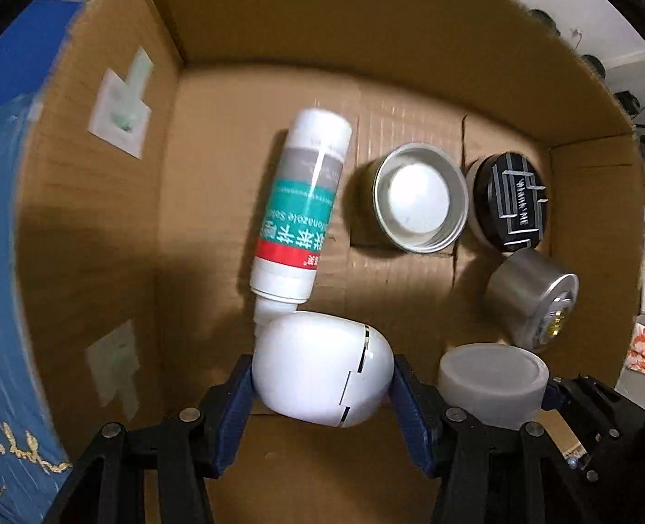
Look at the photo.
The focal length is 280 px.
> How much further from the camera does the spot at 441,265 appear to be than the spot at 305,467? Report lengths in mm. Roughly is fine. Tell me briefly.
Close to 60 mm.
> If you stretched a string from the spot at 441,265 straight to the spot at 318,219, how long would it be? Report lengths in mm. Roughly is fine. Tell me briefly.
~103 mm
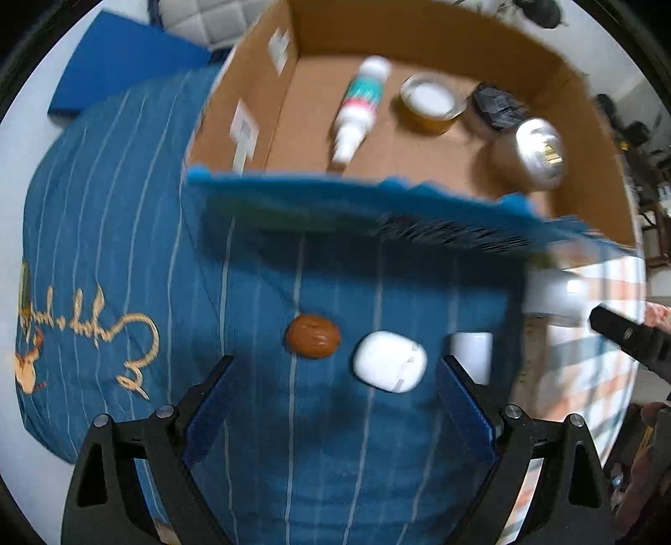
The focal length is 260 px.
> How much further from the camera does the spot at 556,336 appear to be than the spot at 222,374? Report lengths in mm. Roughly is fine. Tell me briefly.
Close to 112 mm.
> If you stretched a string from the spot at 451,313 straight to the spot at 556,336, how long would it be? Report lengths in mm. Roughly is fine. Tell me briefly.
~146 mm
